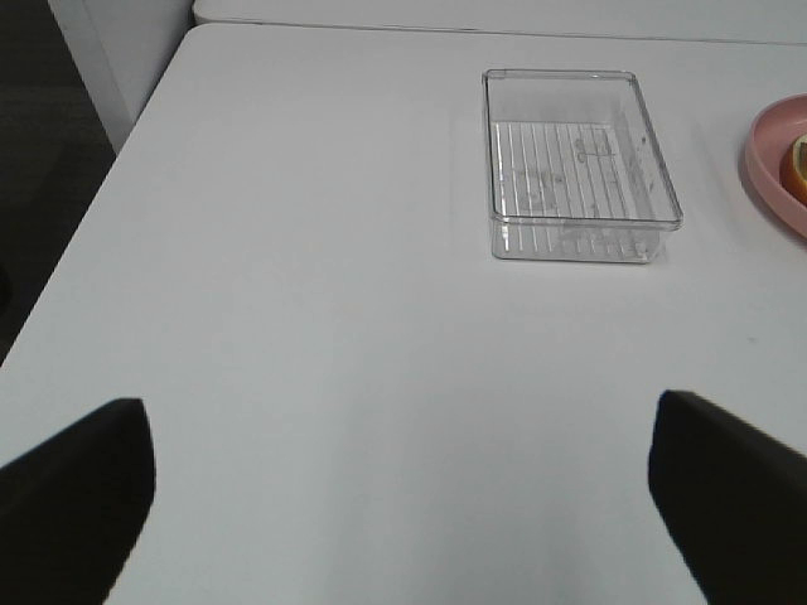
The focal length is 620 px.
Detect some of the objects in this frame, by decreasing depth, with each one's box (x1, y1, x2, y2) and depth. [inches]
- pink bowl: [744, 95, 807, 238]; 22.0 in
- clear plastic container: [483, 69, 682, 263]; 21.4 in
- orange fruit: [781, 134, 807, 205]; 20.3 in

